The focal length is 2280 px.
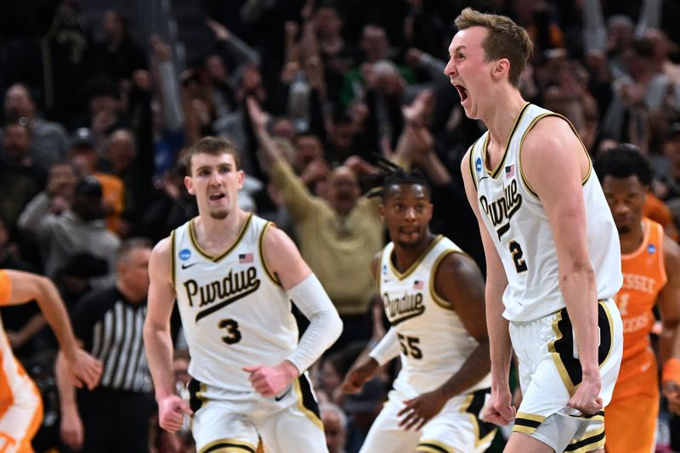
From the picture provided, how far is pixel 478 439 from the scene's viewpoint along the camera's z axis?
39.4ft

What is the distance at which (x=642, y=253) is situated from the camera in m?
12.0

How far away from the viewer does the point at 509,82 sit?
8.62m

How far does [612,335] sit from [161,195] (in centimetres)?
1265

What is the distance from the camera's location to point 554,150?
805 cm

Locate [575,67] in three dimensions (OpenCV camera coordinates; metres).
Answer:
(2.40, -1.62, 23.23)

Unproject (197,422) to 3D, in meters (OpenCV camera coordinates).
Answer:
(-0.72, 0.99, 11.55)

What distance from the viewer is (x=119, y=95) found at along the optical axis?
23609mm

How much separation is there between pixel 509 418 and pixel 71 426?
19.3 feet

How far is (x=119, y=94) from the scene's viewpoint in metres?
23.6

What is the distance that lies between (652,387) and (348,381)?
1789 mm

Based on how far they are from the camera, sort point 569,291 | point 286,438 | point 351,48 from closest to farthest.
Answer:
point 569,291
point 286,438
point 351,48

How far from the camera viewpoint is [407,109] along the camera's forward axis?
20125 millimetres

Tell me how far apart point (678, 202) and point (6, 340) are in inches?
296

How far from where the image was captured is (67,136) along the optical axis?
23.1 meters

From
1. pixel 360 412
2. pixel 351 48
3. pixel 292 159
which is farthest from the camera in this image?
pixel 351 48

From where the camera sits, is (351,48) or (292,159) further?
(351,48)

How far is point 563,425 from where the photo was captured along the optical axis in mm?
8094

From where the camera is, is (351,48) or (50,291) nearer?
(50,291)

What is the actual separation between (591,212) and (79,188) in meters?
11.1

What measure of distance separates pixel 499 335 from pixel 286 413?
8.37 feet

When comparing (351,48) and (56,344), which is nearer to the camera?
(56,344)

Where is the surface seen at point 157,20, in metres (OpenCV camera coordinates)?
(-2.26, -2.55, 28.36)
